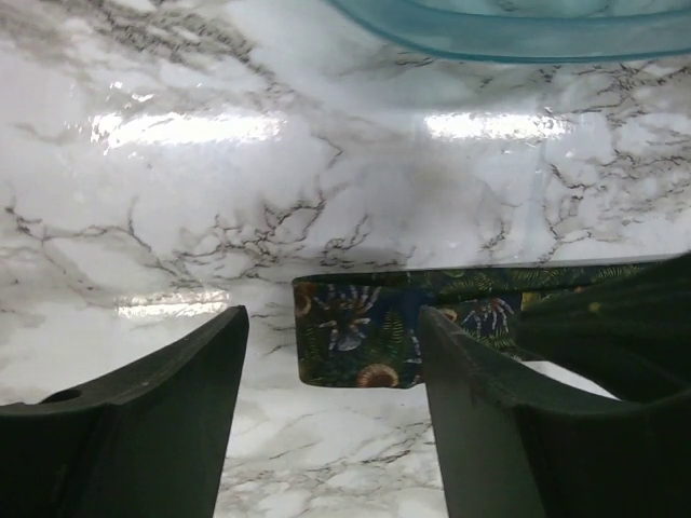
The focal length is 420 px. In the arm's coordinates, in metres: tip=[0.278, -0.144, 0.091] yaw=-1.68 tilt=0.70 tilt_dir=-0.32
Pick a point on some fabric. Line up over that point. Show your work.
Fabric: pixel (356, 318)
Where the gripper would land: (317, 285)
Offset right in the image ≈ 0.018 m
Offset up in the image ≈ -0.015 m
Image right, in the arm's axes = (cos(yaw), sin(yaw)) = (cos(-1.68), sin(-1.68)) = (-0.109, -0.994)
Image up, in the arm's axes = (-sin(yaw), cos(yaw)) = (0.994, -0.109)
Move = offset right * image right + offset up * image up = 0.018 * (-0.109, -0.994) + (-0.015) * (0.994, -0.109) = (-0.017, -0.016) m
New position = tip + move = (0.278, -0.144) + (-0.017, -0.016) = (0.261, -0.160) m
Length of the move = sqrt((-0.017)^2 + (-0.016)^2) = 0.023 m
Already lined up (within 0.02 m)? 0.023 >= 0.02, so no
